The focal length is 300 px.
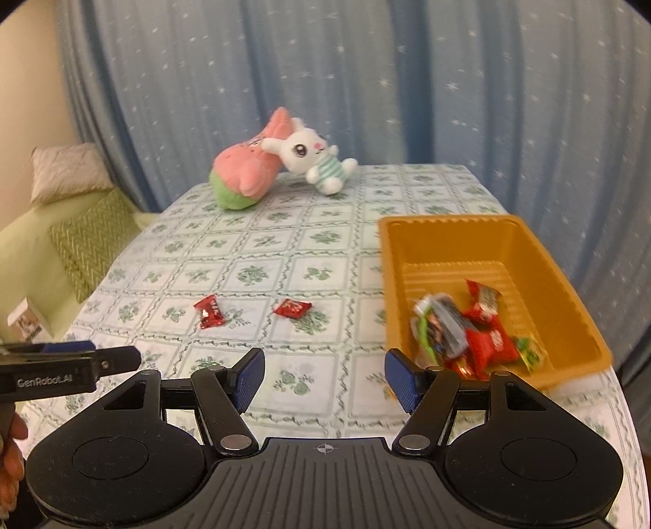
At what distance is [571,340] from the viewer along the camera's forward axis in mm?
231

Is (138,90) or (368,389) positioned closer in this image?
(368,389)

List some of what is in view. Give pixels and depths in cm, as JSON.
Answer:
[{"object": "white bunny plush", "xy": [315, 161], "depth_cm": 59.0}, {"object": "orange tray", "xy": [541, 260], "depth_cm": 30.2}]

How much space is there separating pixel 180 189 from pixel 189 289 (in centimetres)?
98.7

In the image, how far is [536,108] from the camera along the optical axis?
0.56 m

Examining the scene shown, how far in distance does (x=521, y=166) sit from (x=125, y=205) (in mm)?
1591

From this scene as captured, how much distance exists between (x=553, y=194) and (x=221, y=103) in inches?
42.74

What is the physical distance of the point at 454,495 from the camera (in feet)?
0.13

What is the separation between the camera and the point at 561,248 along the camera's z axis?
0.73 metres

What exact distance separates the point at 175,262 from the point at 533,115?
926 mm

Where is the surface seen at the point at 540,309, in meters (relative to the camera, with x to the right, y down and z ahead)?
(0.256, 0.032, 0.294)

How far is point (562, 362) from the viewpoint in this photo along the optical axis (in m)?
0.24

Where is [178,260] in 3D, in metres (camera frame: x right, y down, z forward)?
(-0.268, -0.040, 0.513)

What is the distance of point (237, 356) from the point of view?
334mm

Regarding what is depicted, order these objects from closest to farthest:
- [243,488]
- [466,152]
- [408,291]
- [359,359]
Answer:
[243,488] → [359,359] → [408,291] → [466,152]

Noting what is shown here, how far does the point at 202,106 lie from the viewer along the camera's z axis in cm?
88.3

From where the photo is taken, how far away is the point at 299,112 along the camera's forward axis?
2.658 feet

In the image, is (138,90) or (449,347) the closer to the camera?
(449,347)
